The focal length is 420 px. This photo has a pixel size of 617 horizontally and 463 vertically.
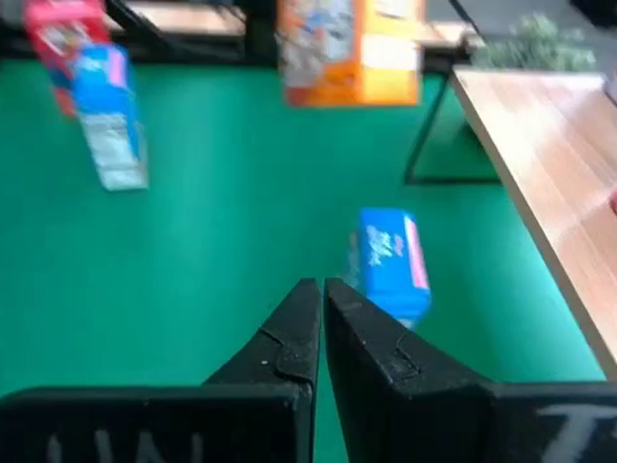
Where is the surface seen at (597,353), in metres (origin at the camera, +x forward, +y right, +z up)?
(0.233, 0.156, -0.066)

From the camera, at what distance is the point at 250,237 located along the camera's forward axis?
42.0 cm

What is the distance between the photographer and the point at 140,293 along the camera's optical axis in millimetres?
366

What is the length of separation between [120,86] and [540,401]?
391 mm

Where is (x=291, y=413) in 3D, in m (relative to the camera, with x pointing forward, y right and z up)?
(0.034, -0.001, -0.015)

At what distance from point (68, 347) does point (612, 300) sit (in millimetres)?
382

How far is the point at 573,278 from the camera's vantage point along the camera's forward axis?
254mm

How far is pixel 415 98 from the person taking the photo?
0.770 feet

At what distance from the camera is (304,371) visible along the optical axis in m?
0.06

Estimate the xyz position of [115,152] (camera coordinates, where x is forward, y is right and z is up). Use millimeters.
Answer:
(394, -187, 76)

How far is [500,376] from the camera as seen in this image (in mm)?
368

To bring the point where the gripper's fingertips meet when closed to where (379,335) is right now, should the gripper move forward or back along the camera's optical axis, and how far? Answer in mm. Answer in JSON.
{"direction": "back", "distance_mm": 36}

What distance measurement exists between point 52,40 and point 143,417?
515 millimetres

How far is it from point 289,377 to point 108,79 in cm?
37.3

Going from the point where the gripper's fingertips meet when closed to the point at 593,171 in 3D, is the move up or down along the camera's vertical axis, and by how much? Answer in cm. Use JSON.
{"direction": "up", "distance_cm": 6.2}

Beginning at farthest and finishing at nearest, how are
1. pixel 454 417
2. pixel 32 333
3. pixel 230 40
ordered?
1. pixel 230 40
2. pixel 32 333
3. pixel 454 417

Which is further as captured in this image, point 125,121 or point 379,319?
point 125,121

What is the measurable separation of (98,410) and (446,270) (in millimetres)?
424

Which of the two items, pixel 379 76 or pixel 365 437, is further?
pixel 379 76

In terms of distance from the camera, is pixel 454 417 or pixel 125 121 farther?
pixel 125 121

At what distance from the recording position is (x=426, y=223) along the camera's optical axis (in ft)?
1.52

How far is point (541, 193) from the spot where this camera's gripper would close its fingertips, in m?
0.25

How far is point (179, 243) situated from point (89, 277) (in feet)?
0.28

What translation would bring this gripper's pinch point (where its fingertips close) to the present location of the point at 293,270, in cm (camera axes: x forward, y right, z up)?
(29.2, -2.0, -2.0)

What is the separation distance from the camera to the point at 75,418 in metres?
0.03

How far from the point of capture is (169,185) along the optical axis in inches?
17.57

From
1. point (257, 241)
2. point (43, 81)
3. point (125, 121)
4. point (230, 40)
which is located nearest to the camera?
point (125, 121)
